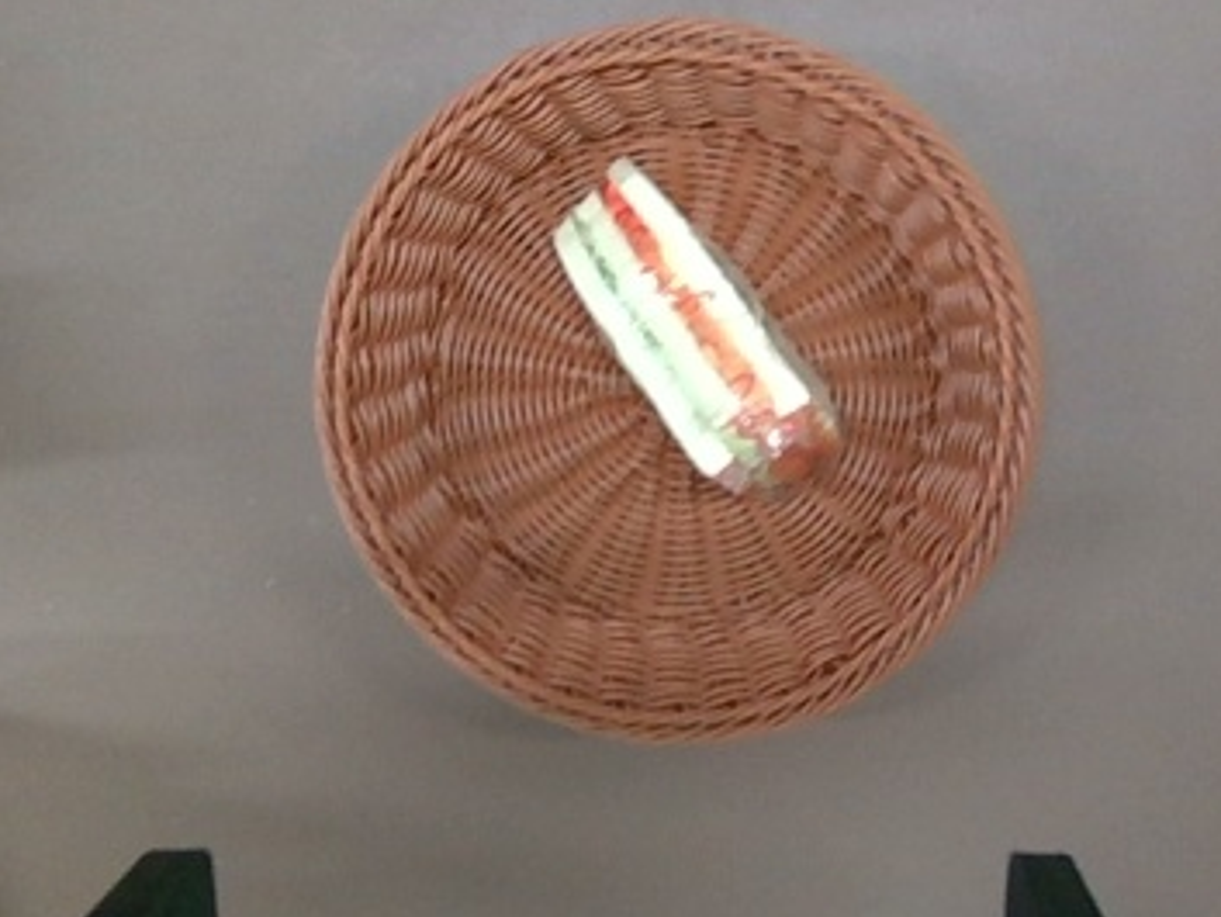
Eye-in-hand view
Compared to 20 cm, is the basket near <437, 496> wider? (yes/no) Answer: yes
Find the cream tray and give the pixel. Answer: not visible
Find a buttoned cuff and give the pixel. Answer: buttoned cuff not visible
